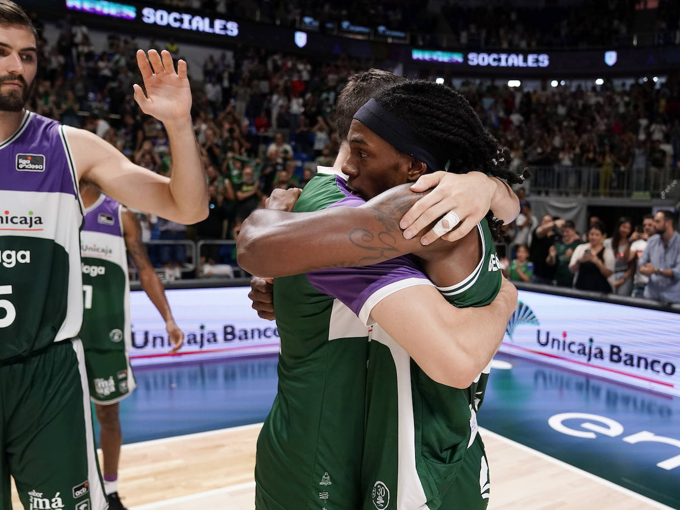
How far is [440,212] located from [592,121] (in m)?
18.0

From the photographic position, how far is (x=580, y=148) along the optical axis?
1496 centimetres

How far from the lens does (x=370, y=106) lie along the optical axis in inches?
52.4

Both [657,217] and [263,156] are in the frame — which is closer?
[657,217]

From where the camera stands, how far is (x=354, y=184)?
139 cm

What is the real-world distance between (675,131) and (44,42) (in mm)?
15213

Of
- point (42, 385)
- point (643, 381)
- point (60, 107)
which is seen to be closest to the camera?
point (42, 385)

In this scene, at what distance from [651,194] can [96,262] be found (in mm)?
12350

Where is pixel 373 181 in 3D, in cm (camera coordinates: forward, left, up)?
(138, -7, 16)

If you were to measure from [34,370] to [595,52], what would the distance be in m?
21.8

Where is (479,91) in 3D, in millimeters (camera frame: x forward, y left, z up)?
(19790, -4475, 5257)

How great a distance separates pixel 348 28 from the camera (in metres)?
19.5

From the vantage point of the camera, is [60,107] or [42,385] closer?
[42,385]

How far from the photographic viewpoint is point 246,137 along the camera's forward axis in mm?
13275

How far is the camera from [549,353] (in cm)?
687

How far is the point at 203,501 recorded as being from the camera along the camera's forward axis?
356cm

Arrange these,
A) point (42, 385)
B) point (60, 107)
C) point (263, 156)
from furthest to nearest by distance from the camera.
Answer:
point (263, 156), point (60, 107), point (42, 385)

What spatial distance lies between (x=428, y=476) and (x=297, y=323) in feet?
1.55

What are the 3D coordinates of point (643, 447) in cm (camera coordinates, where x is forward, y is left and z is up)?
(463, -227, -144)

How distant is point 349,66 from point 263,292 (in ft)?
58.9

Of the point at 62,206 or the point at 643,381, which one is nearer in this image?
the point at 62,206

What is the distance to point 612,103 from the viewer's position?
59.7 ft

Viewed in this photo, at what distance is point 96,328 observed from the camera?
3638mm
